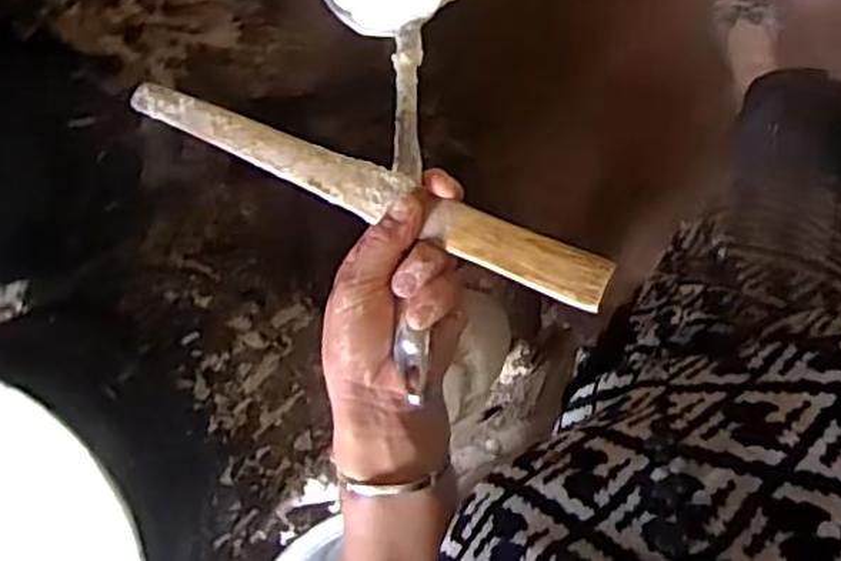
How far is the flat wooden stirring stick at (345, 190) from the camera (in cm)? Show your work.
Edges: (131, 96), (604, 288)
Actual size ≈ 30.4 cm
Apparent size = √((604 − 131)² + (288 − 96)²) = 510 px
Focal length ≈ 810 px
Depth = focal length × actual size / apparent size = 810 × 30.4 / 510 = 48.3 cm
